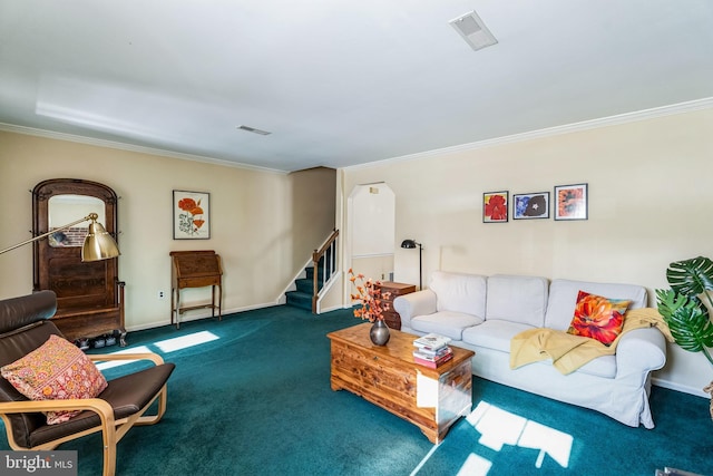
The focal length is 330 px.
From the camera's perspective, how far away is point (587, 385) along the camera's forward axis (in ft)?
8.52

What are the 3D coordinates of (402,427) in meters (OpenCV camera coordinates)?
(0.34, 1.38, 2.41)

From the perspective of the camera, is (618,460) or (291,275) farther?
(291,275)

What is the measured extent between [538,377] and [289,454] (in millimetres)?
2126

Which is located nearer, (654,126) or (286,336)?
(654,126)

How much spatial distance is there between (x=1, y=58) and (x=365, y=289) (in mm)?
3021

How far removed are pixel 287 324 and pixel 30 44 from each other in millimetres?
3981

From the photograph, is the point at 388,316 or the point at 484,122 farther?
the point at 388,316

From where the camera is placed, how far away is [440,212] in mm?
4617

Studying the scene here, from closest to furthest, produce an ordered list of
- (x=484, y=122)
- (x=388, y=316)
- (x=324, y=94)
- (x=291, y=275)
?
(x=324, y=94) < (x=484, y=122) < (x=388, y=316) < (x=291, y=275)

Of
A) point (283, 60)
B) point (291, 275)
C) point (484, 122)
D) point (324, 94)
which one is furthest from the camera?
point (291, 275)

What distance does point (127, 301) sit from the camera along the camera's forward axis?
4.61 m

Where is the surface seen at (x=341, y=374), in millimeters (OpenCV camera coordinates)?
(-130, 1177, 2875)

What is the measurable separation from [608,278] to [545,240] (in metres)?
0.68

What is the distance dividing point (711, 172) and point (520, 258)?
1734 mm

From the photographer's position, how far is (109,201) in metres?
4.31

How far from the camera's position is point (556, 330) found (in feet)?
10.4

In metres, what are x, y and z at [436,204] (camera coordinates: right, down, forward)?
(1.12, -0.47, 4.66)

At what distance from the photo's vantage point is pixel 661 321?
2.69 metres

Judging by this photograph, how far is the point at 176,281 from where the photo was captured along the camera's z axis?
4863 millimetres

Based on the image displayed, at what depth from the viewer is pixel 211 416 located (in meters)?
2.54

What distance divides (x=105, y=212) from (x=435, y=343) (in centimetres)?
439

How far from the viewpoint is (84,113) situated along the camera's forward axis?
129 inches
